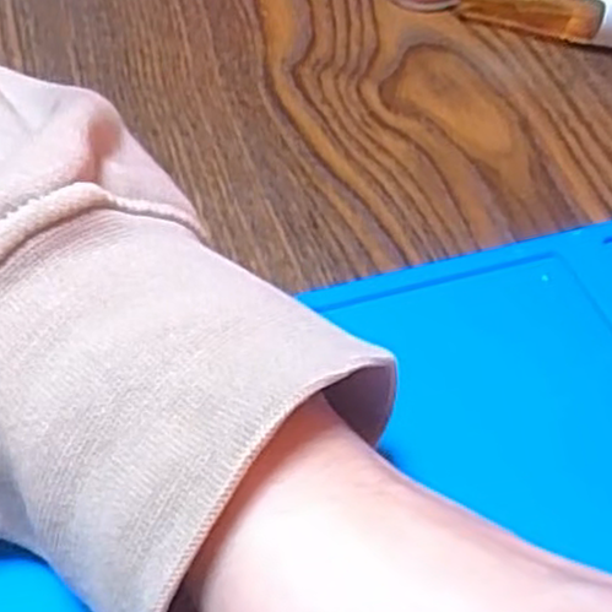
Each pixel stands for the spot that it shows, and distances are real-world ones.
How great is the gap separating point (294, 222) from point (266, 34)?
8.6cm

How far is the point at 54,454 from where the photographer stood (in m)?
0.15

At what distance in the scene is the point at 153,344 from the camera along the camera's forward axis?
0.16 metres

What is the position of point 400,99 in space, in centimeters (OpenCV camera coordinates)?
(2.9, -6.4, 29.2)

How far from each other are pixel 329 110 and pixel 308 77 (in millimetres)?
17

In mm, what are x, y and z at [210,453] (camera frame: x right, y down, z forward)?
(-15, 24, 147)

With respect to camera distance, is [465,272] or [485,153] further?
[485,153]

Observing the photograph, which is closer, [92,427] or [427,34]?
[92,427]

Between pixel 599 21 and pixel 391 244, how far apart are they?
0.12 metres

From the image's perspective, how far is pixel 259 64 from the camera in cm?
29.9

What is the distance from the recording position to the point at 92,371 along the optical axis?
0.16 metres

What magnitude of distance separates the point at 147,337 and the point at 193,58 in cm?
16.3

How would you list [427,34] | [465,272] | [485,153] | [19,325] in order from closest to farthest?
[19,325]
[465,272]
[485,153]
[427,34]

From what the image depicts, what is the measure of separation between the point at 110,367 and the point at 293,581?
4.7 cm

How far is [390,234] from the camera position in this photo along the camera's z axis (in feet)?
0.84

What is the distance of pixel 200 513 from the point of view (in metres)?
0.14

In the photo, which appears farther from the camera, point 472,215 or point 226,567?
point 472,215

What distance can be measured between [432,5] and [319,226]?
11.0 centimetres

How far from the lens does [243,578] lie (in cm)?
14.7

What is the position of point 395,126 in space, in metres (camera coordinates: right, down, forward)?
(0.027, -0.054, 0.283)

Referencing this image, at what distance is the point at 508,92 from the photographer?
0.980ft

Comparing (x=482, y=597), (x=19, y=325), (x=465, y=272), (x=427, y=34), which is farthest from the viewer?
(x=427, y=34)

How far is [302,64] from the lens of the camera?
0.30 m
